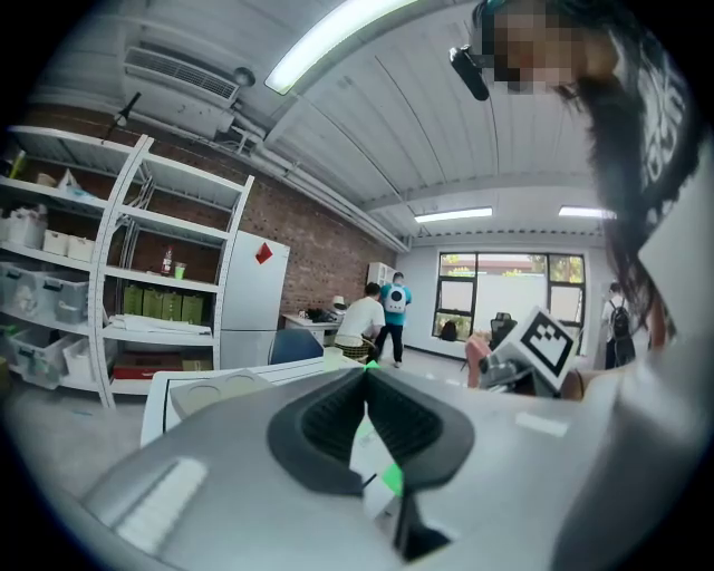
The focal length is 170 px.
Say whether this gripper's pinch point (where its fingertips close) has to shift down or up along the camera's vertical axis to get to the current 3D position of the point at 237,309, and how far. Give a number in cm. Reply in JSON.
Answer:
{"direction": "down", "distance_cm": 15.2}

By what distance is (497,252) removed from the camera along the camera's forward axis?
336.6cm

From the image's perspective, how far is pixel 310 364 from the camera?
0.694 m

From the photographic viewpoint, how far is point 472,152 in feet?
4.700

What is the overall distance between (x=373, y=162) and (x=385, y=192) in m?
0.749

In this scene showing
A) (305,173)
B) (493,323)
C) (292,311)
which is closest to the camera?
(305,173)

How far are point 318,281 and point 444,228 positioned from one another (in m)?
3.035

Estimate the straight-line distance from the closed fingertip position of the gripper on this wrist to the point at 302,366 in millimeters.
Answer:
665

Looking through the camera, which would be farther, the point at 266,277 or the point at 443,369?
the point at 443,369

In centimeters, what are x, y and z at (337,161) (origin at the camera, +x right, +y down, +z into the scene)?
(-30.4, -171.6, 200.4)

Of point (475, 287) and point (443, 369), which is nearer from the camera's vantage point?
point (443, 369)

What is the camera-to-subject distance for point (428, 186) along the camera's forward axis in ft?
7.373

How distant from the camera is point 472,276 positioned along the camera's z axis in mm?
3676

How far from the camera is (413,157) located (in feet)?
5.826

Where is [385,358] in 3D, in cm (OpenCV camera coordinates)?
(50.3, 142.7, 309.2)

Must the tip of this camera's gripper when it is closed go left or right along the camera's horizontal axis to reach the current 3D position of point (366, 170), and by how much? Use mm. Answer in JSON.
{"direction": "right", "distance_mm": 92}

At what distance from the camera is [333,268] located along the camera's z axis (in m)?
2.828

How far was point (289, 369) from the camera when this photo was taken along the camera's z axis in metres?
0.601

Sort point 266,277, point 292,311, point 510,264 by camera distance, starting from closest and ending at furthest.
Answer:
point 266,277
point 292,311
point 510,264

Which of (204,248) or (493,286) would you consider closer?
(204,248)

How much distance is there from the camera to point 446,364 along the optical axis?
315.7cm

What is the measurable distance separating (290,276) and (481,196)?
3.177 meters

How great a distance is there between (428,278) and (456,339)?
169.8cm

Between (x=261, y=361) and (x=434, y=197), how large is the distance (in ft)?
9.901

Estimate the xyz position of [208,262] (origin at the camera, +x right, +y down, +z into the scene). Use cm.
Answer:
(-160.3, -24.0, 142.1)

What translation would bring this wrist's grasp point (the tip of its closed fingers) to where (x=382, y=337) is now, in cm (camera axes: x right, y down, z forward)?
(38.9, 86.4, 275.5)

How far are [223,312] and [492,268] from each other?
4.905 meters
